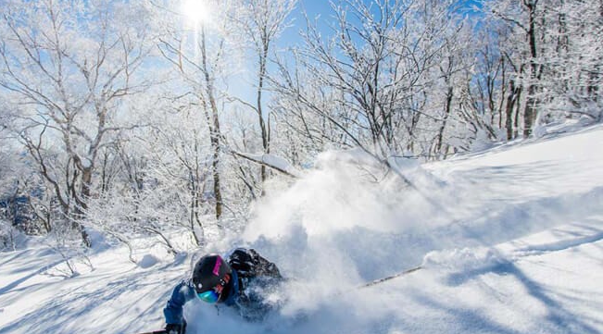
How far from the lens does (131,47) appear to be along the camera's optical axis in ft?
39.9

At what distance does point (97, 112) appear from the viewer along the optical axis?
12259 millimetres

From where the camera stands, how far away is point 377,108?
590cm

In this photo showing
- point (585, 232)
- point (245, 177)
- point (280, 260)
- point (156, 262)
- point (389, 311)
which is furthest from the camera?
point (245, 177)

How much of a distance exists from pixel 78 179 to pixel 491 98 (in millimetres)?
23759

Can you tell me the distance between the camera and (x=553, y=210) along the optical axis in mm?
3554

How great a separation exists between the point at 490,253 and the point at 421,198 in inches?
76.5

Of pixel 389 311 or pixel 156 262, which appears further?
pixel 156 262

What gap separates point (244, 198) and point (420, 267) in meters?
6.49

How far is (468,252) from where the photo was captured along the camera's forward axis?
2.93 meters

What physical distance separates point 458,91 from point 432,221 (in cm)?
1506

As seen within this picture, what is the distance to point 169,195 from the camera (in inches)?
277

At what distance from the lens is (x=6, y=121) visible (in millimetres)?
11214

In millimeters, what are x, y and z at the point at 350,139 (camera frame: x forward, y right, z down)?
(5682, 652, -450)

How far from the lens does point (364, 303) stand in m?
2.68

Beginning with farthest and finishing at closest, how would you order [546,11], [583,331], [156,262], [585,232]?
[546,11] > [156,262] > [585,232] > [583,331]

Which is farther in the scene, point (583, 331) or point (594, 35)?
point (594, 35)

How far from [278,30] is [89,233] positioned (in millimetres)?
10706

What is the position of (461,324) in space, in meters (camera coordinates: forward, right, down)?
(2.20, 0.85, 0.89)

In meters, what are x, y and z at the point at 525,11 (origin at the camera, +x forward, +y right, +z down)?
(12.44, 6.80, -4.99)

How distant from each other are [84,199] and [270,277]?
6221mm

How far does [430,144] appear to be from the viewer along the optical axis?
18.5 m

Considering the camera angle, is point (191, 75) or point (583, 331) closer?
point (583, 331)
